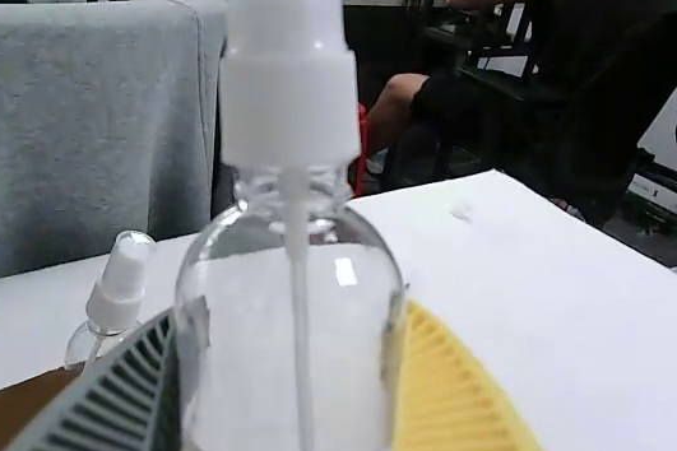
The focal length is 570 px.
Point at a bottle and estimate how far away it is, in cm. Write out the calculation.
Pixel: (114, 302)
Edge pixels: (91, 295), (136, 315)
Apparent size = √((136 - 91)² + (315 - 295)²) = 49 px
Actual size ≈ 2.4 cm
Distance = focal length × actual size / apparent size = 570 × 2.4 / 49 = 27.9 cm
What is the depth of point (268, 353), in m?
0.093
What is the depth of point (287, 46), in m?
0.082
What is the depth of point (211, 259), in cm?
9.8
